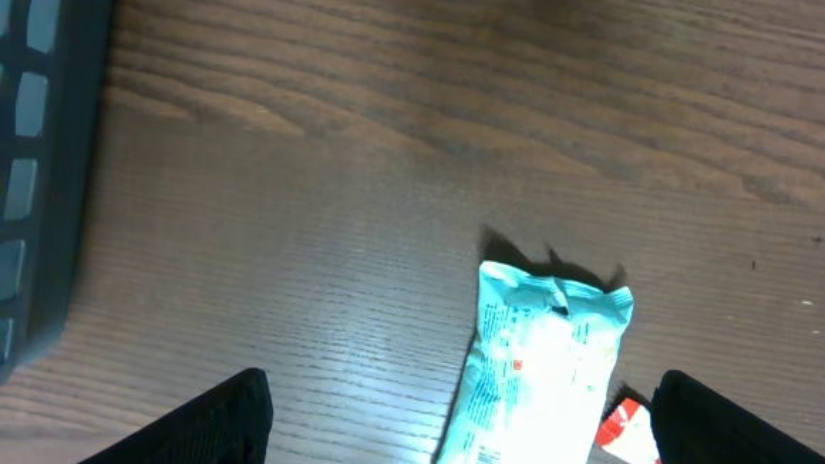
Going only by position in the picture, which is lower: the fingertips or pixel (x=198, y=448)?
pixel (x=198, y=448)
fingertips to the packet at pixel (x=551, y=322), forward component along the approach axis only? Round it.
12 cm
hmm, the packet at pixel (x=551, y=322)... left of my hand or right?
right
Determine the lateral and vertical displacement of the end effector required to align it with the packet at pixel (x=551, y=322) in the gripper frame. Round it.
right by 5 cm, then down by 7 cm
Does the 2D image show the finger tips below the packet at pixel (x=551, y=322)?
yes
